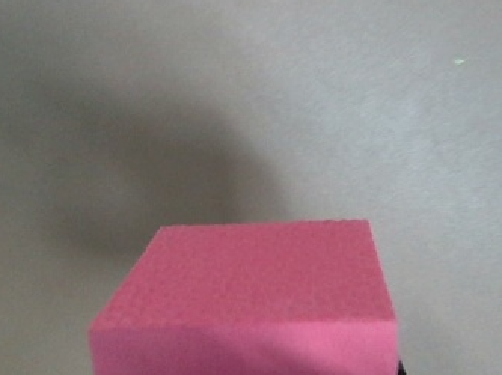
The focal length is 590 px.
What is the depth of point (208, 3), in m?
0.25
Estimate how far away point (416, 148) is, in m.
0.26
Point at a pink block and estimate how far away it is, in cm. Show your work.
Pixel: (246, 348)
Edges: (94, 367), (397, 358)
Span in pixels = √((397 − 94)² + (367 − 358)²) = 303 px
Real span ≈ 5.5 cm
Depth = focal length × real span / span in pixels = 590 × 5.5 / 303 = 10.7 cm
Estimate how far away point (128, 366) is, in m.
0.10
